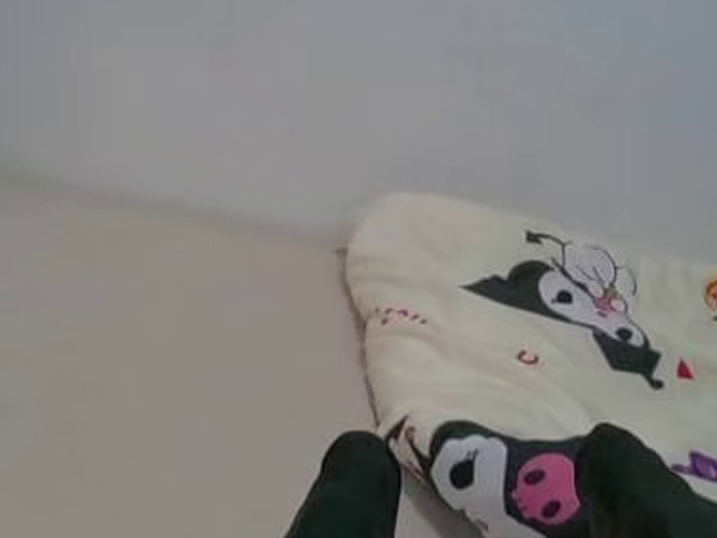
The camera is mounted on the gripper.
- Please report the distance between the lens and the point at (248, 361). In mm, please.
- Looks like 622 mm.
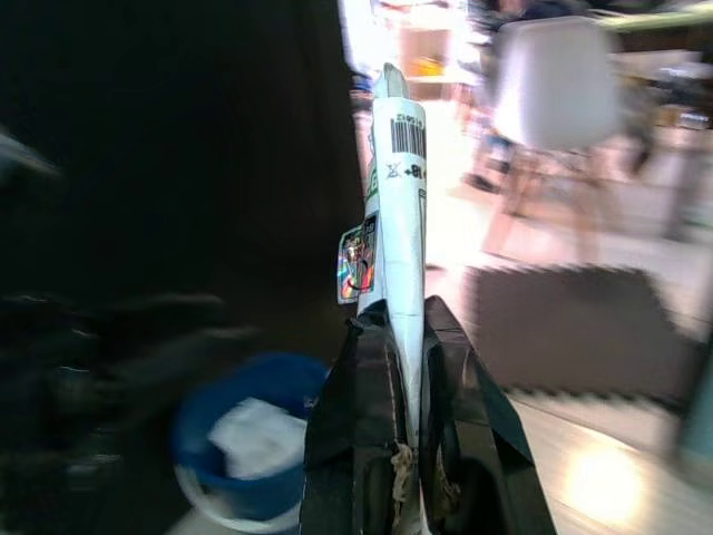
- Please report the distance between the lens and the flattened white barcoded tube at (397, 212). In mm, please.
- Looks like 116 mm.
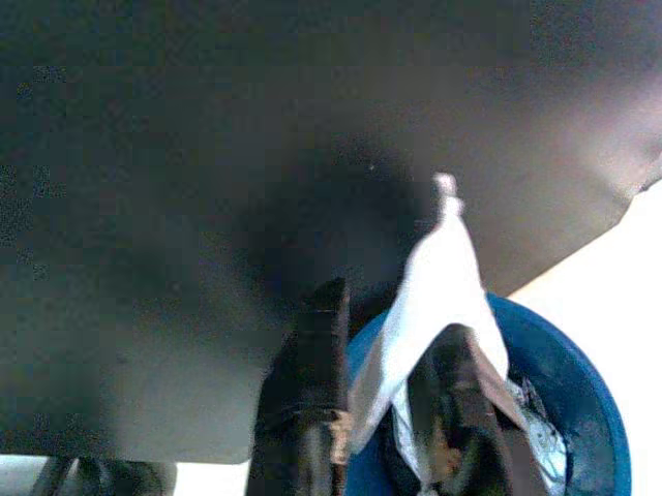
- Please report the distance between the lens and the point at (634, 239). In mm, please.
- Looks like 677 mm.
